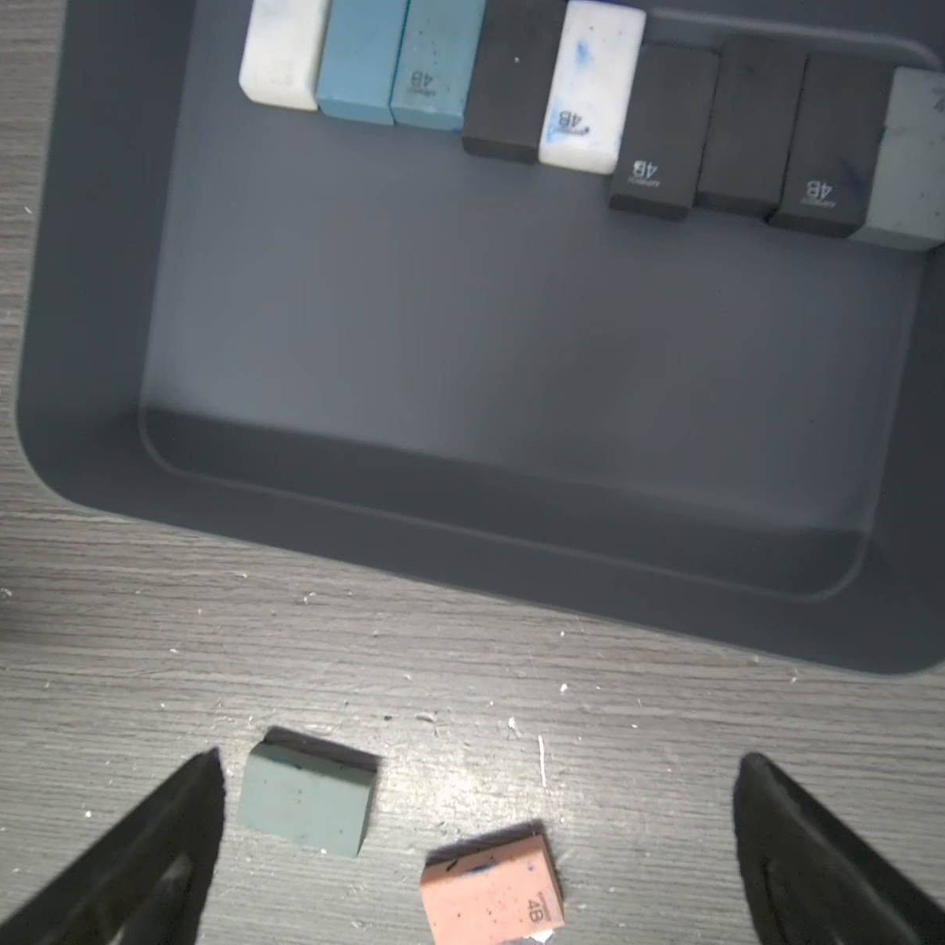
If a sideways scanning beam hits the blue eraser near (365, 31) after the dark eraser near (653, 185), is it travelling toward the right or left?
Left
If the photo were cut along a vertical line running between the white eraser near (585, 106) and the blue eraser near (365, 31), which piece would hold the blue eraser near (365, 31), the left or right one?
Left
Is the dark eraser near (653, 185) neither left of the centre nor in the exact middle of the photo?
Yes
